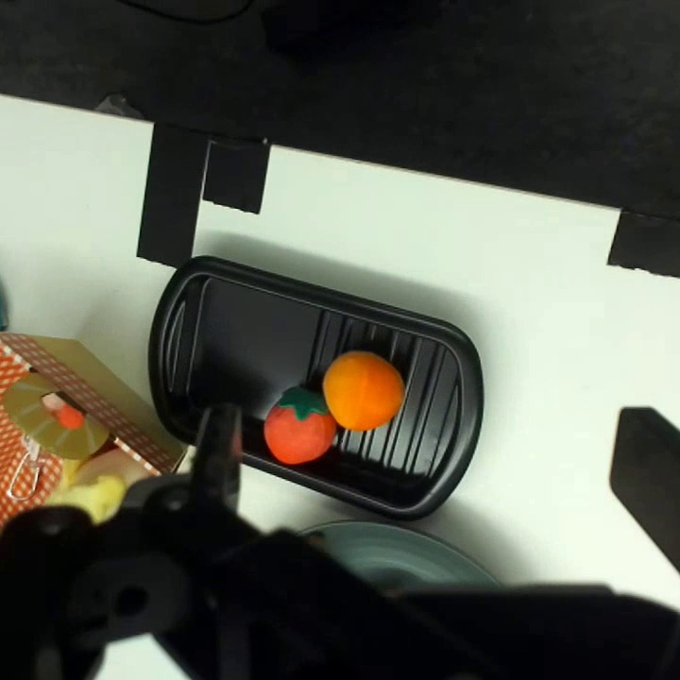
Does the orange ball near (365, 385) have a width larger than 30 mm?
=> Yes
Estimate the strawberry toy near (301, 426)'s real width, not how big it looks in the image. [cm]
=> 4.9
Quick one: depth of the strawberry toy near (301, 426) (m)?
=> 0.489
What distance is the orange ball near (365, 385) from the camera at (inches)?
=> 18.6
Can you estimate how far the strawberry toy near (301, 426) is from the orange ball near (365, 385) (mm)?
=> 55
